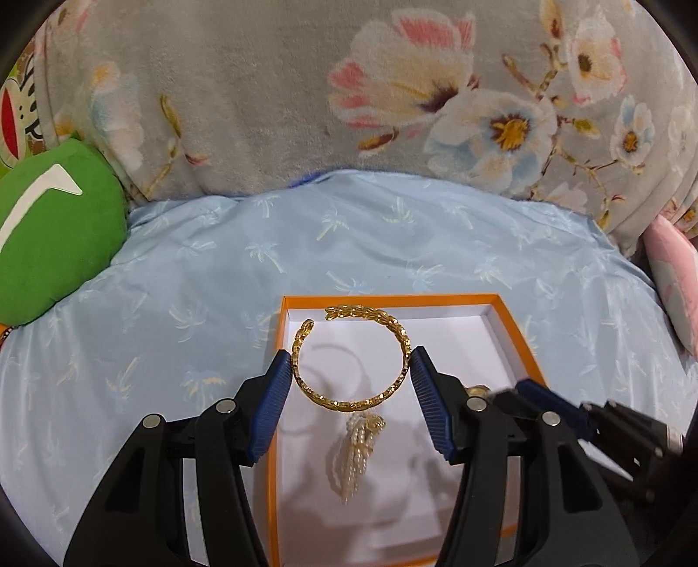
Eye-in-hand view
the light blue sheet at <393, 244> depth estimate (centimeters): 30.6
point <344, 281> z distance from camera (centimeters): 27.5
distance the light blue sheet at <393, 244> to the grey floral blanket at <306, 87> (centimeters): 22.5
viewer distance to the orange box at <515, 332> (centimeters): 21.0
point <271, 84> or point <236, 374> farther away: point <271, 84>
